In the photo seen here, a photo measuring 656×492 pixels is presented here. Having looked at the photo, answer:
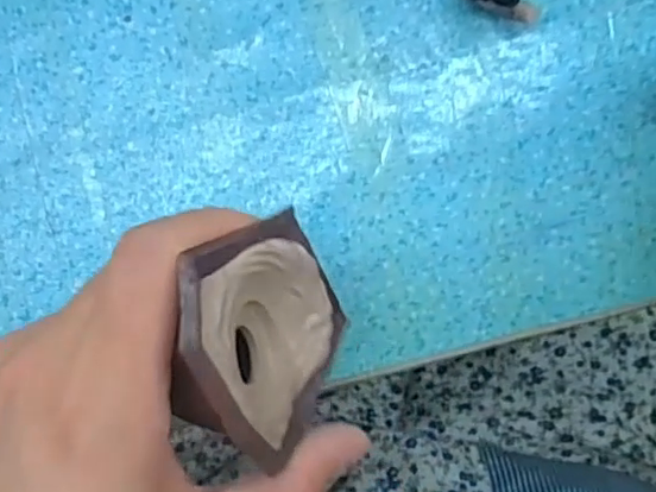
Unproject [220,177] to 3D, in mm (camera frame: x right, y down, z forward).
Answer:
(-40, -23, 252)

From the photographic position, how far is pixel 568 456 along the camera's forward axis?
41.0 centimetres

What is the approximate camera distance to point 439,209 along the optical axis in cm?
25.8

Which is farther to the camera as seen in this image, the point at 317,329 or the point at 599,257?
the point at 599,257

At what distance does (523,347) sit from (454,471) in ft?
0.304

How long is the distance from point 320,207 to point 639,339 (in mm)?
259

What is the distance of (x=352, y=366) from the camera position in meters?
0.257

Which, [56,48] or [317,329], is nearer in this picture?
[317,329]

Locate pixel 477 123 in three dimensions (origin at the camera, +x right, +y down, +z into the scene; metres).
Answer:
(0.051, -0.041, 0.258)

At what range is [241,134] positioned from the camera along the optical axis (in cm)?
25.3

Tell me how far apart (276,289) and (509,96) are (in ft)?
0.392

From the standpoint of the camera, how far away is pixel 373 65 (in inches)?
10.06

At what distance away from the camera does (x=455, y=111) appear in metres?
0.257

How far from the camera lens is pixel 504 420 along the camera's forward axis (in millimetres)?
409

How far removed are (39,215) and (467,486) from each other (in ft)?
0.848

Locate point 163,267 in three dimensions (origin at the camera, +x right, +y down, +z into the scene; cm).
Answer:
(-4.0, 0.6, 16.3)

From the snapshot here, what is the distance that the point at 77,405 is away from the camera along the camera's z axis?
0.491ft

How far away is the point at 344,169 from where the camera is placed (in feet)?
0.837

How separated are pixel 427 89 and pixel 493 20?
0.104 ft

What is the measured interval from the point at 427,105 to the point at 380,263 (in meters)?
0.057
